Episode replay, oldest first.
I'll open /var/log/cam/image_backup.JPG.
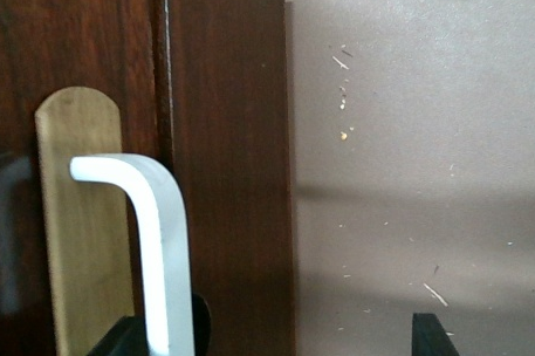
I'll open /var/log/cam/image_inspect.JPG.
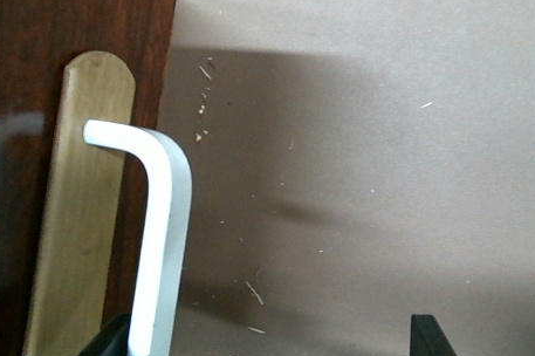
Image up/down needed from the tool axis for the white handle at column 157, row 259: Up.
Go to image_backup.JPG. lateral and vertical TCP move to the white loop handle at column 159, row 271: Left: 1.3 inches / up: 1.3 inches.
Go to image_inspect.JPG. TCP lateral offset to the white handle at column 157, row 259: Left: 1.3 inches.
